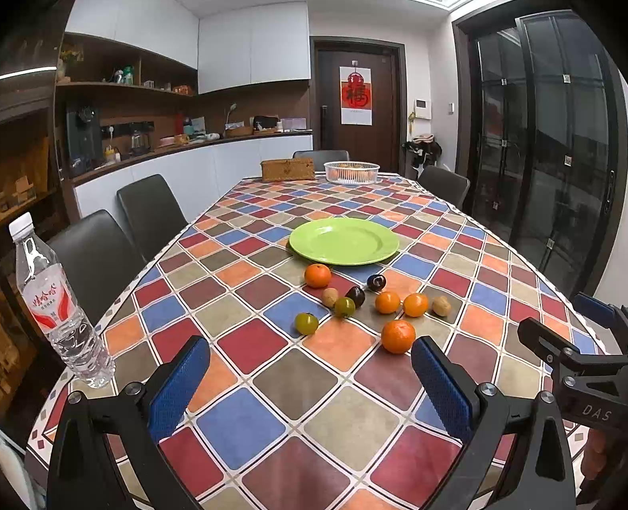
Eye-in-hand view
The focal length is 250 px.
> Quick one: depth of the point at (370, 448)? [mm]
159mm
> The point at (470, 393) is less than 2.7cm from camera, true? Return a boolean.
false
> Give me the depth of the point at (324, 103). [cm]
221.1cm
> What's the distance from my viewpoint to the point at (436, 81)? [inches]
69.6in
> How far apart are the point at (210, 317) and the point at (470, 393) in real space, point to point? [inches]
12.9in
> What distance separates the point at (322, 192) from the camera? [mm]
913mm
